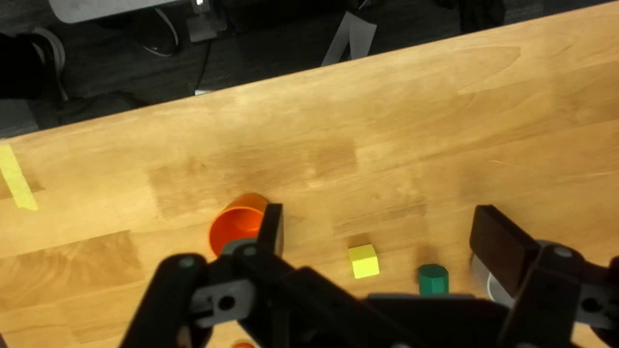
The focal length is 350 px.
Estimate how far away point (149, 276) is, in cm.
49.2
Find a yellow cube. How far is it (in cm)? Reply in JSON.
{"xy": [361, 254], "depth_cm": 48.0}
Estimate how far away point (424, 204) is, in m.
0.487
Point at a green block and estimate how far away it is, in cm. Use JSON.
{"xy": [433, 274], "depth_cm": 48.3}
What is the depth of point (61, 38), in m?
1.096
